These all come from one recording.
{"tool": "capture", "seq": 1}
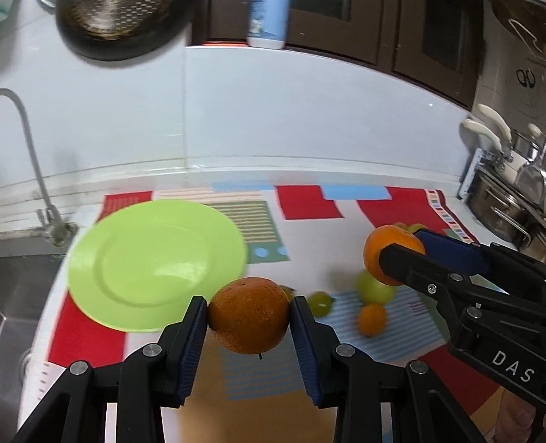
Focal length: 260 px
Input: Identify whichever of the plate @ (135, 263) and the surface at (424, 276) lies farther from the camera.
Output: The plate @ (135, 263).
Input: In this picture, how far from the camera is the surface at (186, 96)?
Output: Around 339 millimetres.
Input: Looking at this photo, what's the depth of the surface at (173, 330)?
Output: Around 88 millimetres.
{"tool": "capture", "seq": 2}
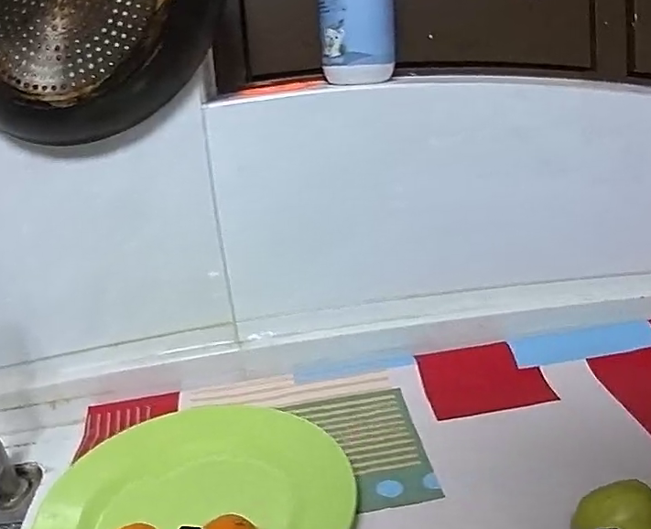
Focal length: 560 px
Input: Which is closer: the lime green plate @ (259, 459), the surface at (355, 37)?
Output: The lime green plate @ (259, 459).
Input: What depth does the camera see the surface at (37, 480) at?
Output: Around 415 millimetres.
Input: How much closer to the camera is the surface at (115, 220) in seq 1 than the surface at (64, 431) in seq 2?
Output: 149 millimetres.
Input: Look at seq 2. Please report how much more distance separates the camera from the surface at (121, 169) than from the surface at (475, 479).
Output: Around 94 millimetres.
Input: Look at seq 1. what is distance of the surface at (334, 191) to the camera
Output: Around 463 millimetres.
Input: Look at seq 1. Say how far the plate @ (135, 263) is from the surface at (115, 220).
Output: Around 90 millimetres.
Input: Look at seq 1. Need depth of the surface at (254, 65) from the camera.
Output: Around 337 millimetres.
